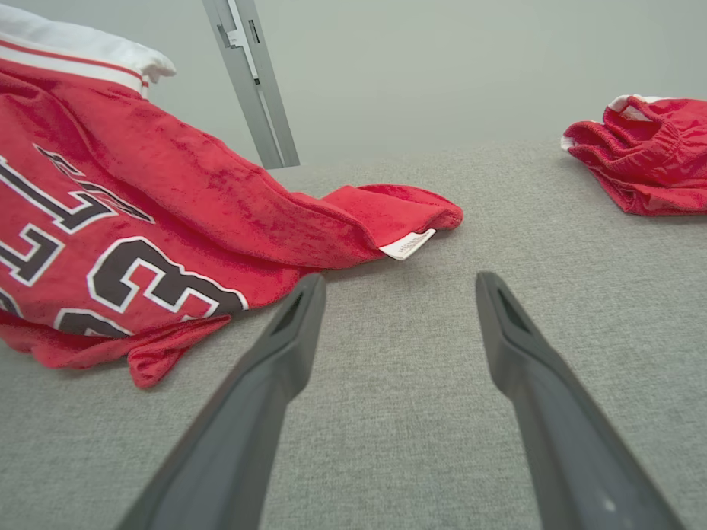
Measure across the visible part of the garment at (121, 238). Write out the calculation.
True size ≈ 15.3 cm
Endpoints: (56, 366), (181, 122)
Size in the image = sqrt((181 - 56)^2 + (366 - 122)^2) = 274 px
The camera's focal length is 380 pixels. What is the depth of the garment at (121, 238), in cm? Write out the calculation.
Depth = focal length * true size / size in the image = 380 * 15.3 / 274 = 21.2 cm
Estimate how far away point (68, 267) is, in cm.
19.1
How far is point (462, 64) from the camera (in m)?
0.66
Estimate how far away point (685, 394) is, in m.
0.17
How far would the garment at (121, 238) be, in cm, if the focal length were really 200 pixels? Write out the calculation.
Depth = focal length * true size / size in the image = 200 * 15.3 / 274 = 11.2 cm
